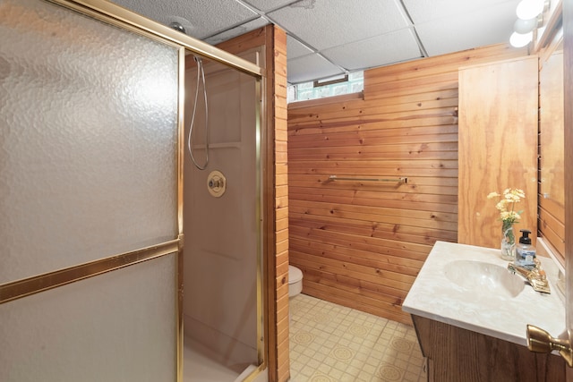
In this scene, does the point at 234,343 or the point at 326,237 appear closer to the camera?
the point at 234,343

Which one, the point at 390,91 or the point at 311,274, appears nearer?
the point at 390,91

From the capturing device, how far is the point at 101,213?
94 centimetres

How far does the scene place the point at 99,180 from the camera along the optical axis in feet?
3.06

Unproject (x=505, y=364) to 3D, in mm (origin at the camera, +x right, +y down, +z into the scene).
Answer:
(745, 591, 924)

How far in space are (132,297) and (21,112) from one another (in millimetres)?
703

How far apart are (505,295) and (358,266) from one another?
1.32 m

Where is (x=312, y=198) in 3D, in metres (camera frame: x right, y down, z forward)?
(0.27, 0.07, 2.74)

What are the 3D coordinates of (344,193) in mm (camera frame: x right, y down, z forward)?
(540, 25, 2537)

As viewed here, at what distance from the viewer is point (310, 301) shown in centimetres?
270

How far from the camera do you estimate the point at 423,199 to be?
2150 millimetres

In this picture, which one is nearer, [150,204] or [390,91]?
[150,204]

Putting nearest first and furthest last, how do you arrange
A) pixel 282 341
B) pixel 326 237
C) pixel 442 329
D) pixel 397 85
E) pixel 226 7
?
pixel 442 329, pixel 226 7, pixel 282 341, pixel 397 85, pixel 326 237

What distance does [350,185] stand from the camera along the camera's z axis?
2498 mm

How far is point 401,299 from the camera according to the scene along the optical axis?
7.50 feet

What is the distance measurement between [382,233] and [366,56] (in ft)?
4.74

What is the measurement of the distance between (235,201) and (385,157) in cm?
132

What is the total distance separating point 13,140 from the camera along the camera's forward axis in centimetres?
76

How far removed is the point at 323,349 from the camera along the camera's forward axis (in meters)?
2.00

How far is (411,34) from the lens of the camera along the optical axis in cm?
174

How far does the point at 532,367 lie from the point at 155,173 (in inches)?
58.8

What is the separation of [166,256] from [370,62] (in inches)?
81.5

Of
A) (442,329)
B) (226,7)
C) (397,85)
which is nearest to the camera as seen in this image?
(442,329)
